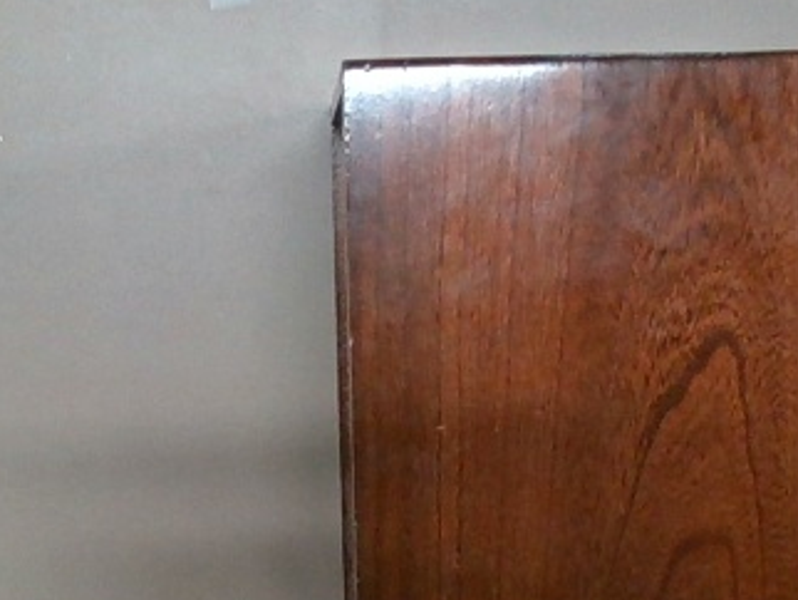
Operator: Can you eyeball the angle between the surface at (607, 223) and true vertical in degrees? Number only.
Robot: 89
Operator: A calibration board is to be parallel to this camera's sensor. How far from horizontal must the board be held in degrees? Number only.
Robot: 9
